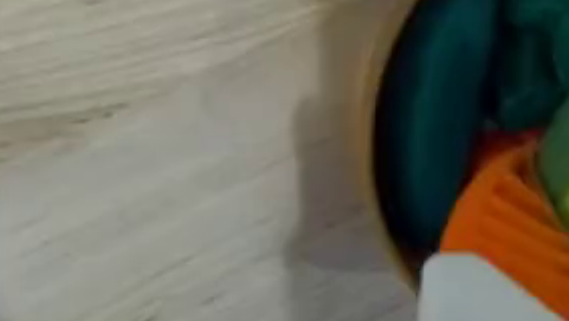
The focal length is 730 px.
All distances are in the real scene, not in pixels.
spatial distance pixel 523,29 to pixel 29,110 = 7.5 inches.
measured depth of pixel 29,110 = 12.1 inches.
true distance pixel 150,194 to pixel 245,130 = 1.8 inches.
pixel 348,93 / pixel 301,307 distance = 3.7 inches.
